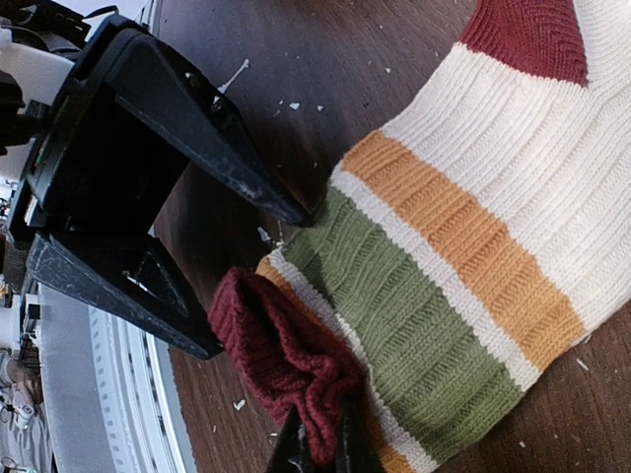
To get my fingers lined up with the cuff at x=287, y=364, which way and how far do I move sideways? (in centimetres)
1.1 centimetres left.
